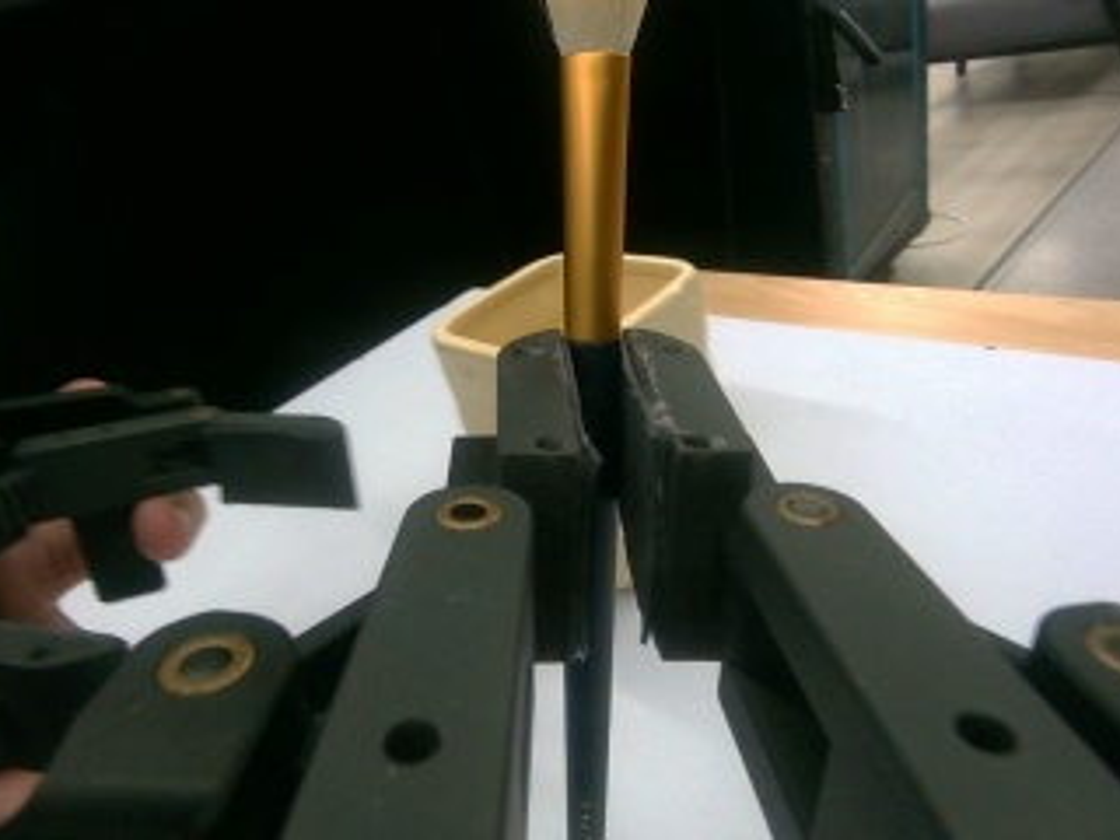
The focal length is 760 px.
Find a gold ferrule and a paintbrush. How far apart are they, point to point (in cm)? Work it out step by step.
Gold ferrule: pixel (593, 71), depth: about 8.7 cm
Paintbrush: pixel (596, 236), depth: about 8.7 cm
Offset in the image plane: about 1.9 cm
Depth offset = 8.7 - 8.7 = 0.0 cm
Total distance = sqrt(offset in the image plane^2 + depth offset^2) = sqrt(1.9^2 + 0.0^2) = 1.9 cm
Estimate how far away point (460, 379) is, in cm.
28.4
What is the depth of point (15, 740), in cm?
11.3
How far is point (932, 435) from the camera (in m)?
0.34
